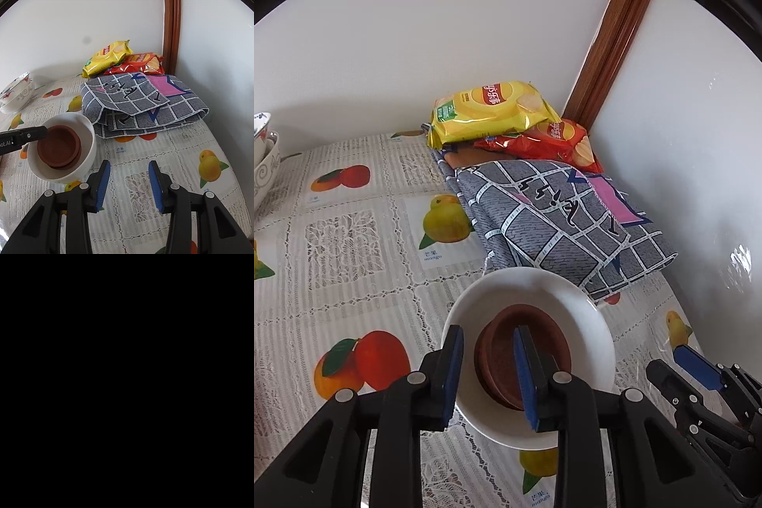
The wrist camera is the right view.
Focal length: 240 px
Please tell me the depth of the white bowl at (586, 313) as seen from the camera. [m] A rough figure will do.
Maybe 0.17 metres.
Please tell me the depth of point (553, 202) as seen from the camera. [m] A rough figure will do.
Maybe 0.27 metres.
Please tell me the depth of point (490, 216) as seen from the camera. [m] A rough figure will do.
Maybe 0.22 metres.
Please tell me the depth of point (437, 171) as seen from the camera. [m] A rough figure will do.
Maybe 0.30 metres.
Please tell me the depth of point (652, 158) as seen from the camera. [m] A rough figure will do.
Maybe 0.41 metres.
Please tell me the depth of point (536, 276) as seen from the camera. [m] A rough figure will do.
Maybe 0.17 metres.
